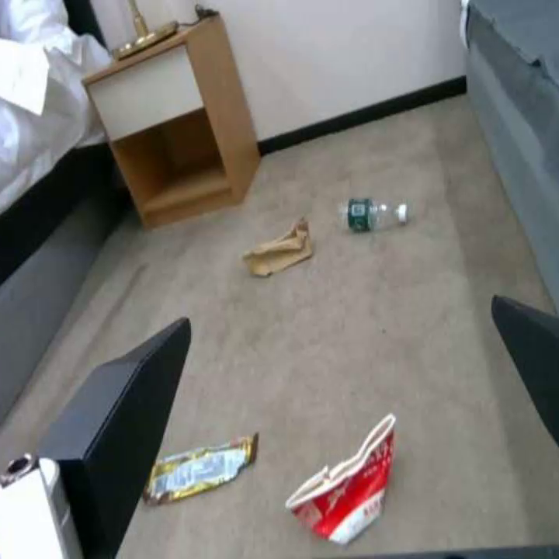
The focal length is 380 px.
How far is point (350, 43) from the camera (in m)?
1.364
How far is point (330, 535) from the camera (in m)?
0.512
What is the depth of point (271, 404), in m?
0.706
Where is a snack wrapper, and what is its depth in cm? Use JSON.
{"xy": [336, 503], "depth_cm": 52.1}
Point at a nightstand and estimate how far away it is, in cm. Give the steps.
Position in the image: (171, 103)
Edge pixels: (114, 156), (245, 101)
Size in the image = sqrt((245 - 114)**2 + (156 - 101)**2) = 142 px
Real size ~ 48.6 cm
Distance = focal length * real size / size in the image = 380 * 48.6 / 142 = 130.1 cm
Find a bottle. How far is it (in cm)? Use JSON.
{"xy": [365, 214], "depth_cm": 96.0}
